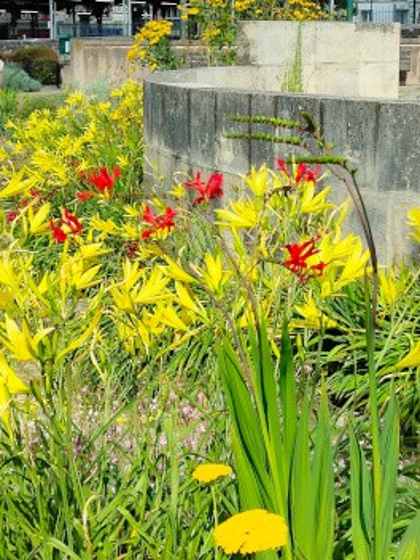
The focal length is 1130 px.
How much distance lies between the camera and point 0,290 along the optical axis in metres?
2.17

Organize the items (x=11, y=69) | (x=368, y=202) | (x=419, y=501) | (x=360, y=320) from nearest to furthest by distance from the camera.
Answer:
1. (x=419, y=501)
2. (x=360, y=320)
3. (x=368, y=202)
4. (x=11, y=69)

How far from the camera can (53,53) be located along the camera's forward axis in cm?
3788

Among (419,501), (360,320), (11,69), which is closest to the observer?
(419,501)

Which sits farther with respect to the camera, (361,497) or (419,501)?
(419,501)

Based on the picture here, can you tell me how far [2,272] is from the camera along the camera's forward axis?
215 centimetres

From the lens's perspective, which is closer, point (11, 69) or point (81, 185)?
point (81, 185)

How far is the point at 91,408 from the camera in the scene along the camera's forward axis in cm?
342

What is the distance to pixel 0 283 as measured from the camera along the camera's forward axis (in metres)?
2.17

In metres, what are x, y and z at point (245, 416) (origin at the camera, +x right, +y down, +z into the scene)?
(0.07, 0.26, 2.18)

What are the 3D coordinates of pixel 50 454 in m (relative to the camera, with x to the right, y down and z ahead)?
(-0.33, 0.36, 2.40)

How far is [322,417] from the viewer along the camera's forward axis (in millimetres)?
2168

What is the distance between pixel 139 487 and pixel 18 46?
130ft

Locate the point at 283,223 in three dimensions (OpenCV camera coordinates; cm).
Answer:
(21, -16, 314)

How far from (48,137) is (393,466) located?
7611 millimetres

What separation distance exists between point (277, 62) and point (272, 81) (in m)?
0.32

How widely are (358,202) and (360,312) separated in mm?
2348

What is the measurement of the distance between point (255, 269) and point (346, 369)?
1.19 meters

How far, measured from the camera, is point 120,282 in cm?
287

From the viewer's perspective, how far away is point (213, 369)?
137 inches

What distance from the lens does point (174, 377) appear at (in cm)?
353

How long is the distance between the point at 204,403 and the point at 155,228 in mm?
530

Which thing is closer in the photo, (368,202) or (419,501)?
(419,501)
